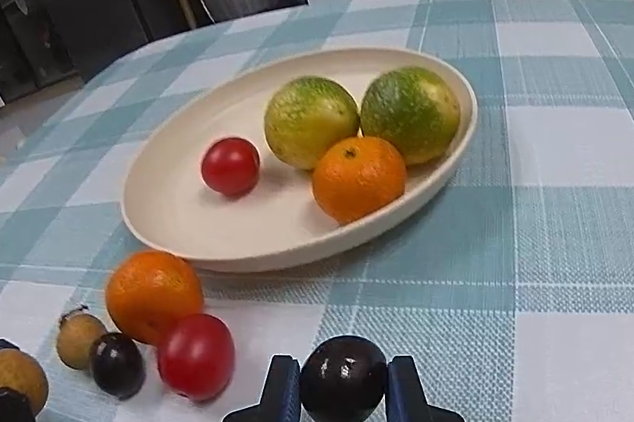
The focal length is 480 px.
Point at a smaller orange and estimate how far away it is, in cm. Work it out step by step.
Position in the image: (359, 179)
Opposite edges: (314, 198), (400, 155)
Span in the image = √((400 - 314)² + (198 - 155)²) = 96 px
Physical span ≈ 4.3 cm
Distance = focal length × physical span / span in the image = 480 × 4.3 / 96 = 21.5 cm
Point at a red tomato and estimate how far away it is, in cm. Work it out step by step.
Position in the image: (197, 356)
Opposite edges: (167, 331), (230, 382)
Span in the image = √((230 - 167)² + (382 - 331)²) = 81 px
Physical span ≈ 3.0 cm
Distance = focal length × physical span / span in the image = 480 × 3.0 / 81 = 17.8 cm
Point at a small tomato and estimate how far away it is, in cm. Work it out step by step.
Position in the image: (230, 165)
Opposite edges: (216, 193), (248, 140)
Span in the image = √((248 - 216)² + (193 - 140)²) = 62 px
Physical span ≈ 3.4 cm
Distance = focal length × physical span / span in the image = 480 × 3.4 / 62 = 26.3 cm
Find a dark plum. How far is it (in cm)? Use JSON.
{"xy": [117, 364], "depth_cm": 17.8}
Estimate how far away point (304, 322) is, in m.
0.197
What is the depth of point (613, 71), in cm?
28.5
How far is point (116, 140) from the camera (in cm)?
38.2
